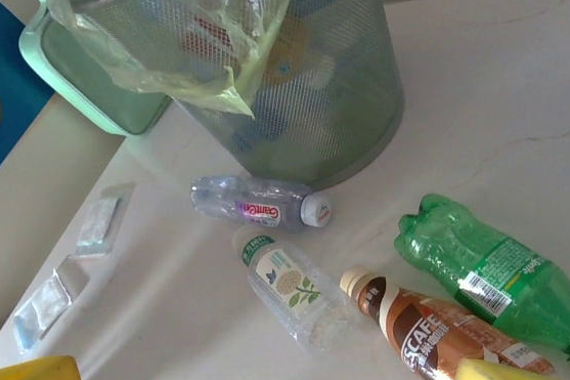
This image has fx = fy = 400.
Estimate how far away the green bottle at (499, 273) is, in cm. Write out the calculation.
Real span: about 5.8 cm
Endpoints: (474, 314), (519, 243)
Apparent span = sqrt((519 - 474)^2 + (314 - 243)^2) = 84 px
Distance = focal length * real span / apparent span = 400 * 5.8 / 84 = 27.6 cm
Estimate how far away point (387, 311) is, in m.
0.311
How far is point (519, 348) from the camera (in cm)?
24.6
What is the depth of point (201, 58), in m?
0.310
